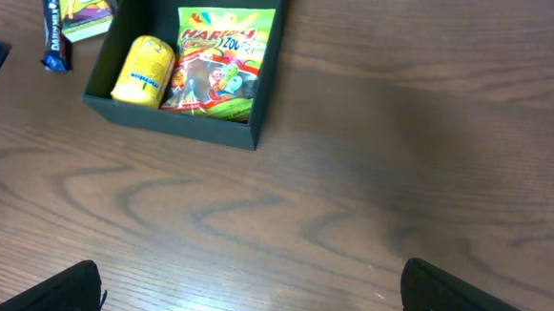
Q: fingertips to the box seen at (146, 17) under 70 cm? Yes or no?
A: Yes.
